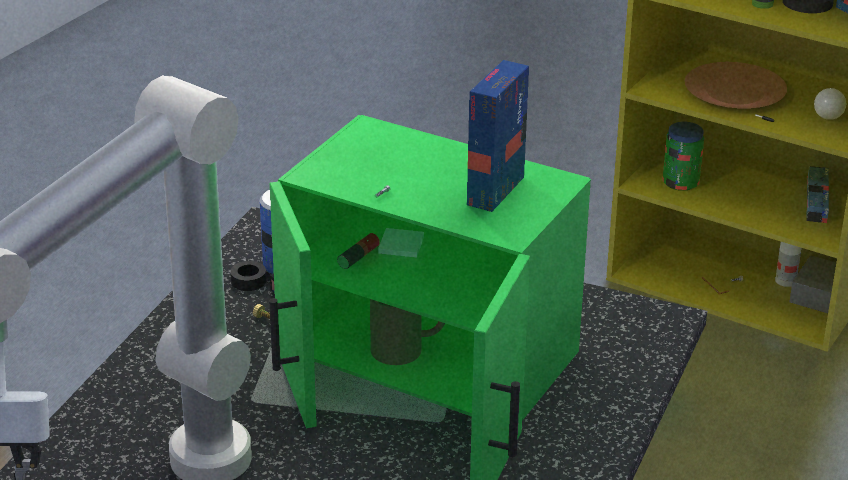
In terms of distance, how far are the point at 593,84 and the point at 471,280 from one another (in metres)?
2.94

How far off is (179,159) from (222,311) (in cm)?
22.5

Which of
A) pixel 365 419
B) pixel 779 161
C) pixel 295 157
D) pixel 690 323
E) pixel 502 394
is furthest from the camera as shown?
pixel 295 157

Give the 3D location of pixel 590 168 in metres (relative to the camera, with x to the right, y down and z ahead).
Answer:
(0.461, -0.198, 4.730)

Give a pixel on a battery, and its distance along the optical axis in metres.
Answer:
[358,251], 2.325 metres

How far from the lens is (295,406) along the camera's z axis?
2.30 m

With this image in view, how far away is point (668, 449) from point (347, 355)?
1.50m

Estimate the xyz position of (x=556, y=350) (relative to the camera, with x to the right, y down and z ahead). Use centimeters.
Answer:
(18.0, 15.0, 232.0)

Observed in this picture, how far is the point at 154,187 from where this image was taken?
182.12 inches

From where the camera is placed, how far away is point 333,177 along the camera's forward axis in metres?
2.25

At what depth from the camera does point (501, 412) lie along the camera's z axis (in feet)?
6.94

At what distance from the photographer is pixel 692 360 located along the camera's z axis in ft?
13.06

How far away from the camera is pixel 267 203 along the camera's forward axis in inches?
98.55

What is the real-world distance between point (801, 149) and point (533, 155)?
2.888ft

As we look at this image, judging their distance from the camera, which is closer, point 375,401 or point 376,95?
point 375,401

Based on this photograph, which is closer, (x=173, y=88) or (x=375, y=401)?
(x=173, y=88)

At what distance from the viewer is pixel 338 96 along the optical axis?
5.08 m

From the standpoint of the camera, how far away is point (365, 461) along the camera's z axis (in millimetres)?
2203
